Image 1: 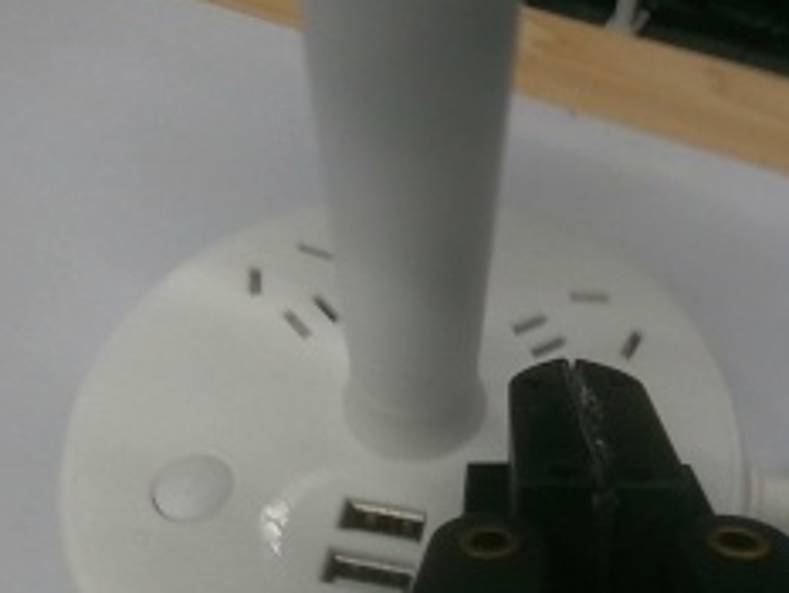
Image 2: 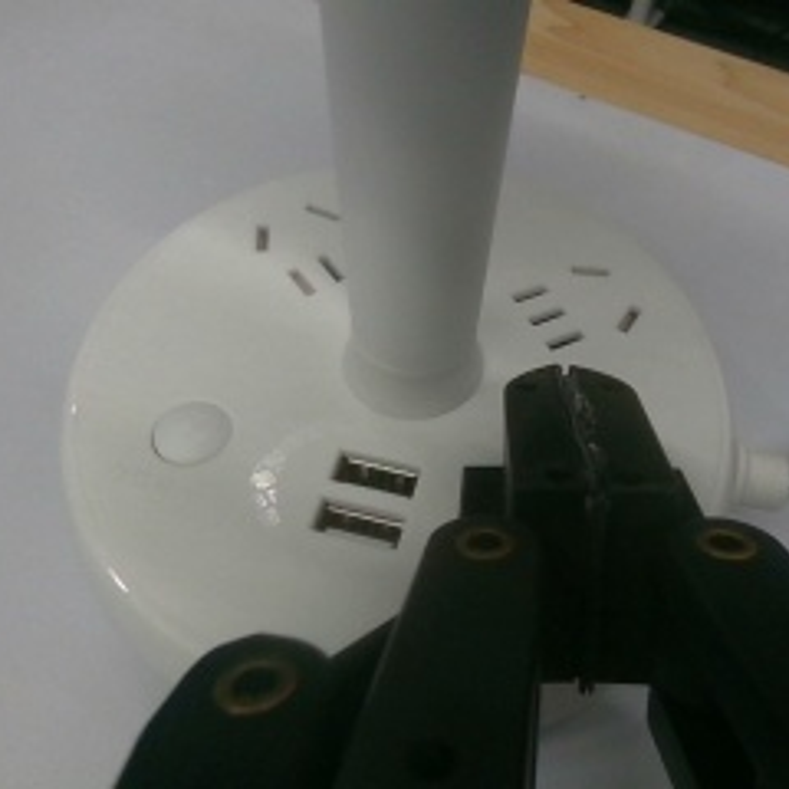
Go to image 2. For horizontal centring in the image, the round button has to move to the right.
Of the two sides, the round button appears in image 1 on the left.
